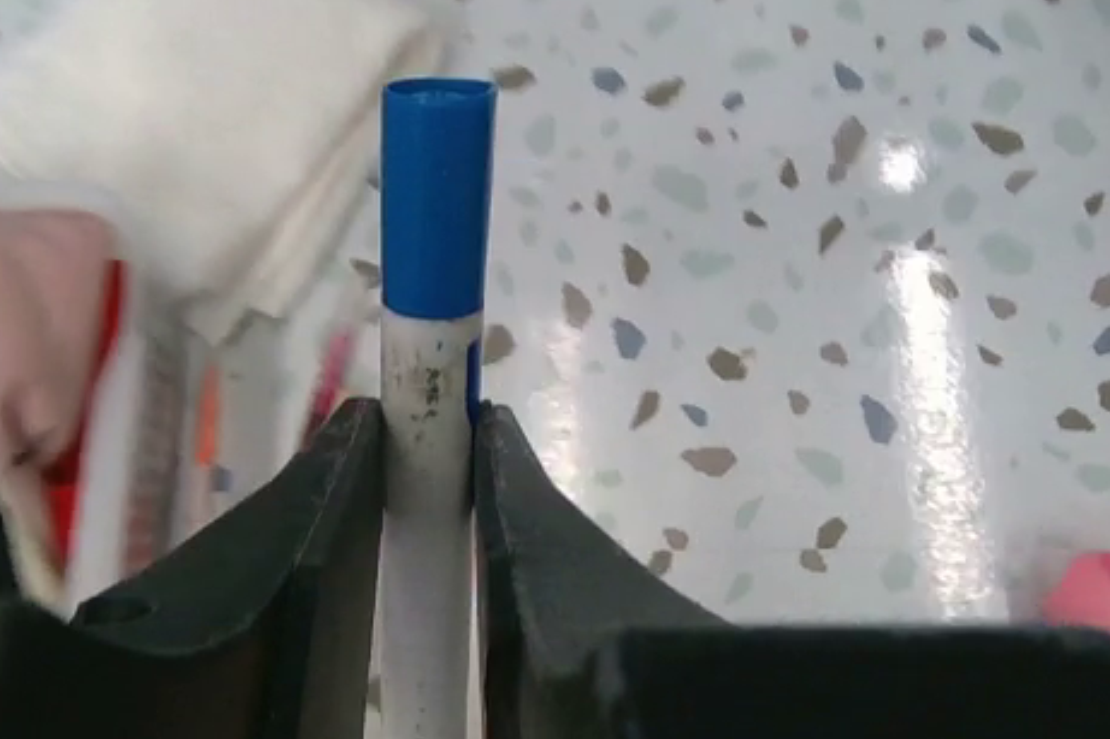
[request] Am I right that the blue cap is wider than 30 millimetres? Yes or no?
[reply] No
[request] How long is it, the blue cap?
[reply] 32 millimetres
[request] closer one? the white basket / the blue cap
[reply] The blue cap
